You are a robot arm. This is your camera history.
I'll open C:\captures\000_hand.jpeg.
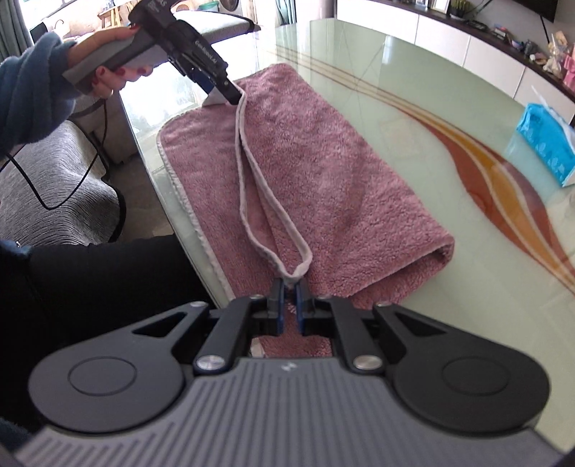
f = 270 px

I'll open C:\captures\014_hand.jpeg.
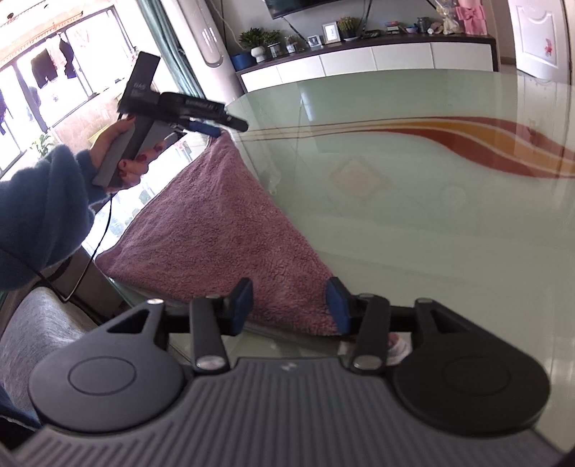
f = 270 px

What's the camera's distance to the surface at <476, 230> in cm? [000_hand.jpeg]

21.3 centimetres.

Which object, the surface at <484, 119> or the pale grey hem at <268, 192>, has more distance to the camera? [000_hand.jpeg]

The surface at <484, 119>.

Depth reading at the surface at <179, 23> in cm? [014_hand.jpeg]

159.8 centimetres.

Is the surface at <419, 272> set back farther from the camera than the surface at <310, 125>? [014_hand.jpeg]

Nope.

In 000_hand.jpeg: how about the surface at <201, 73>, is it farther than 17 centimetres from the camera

Yep.

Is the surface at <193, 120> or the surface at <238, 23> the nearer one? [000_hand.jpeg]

The surface at <193, 120>.

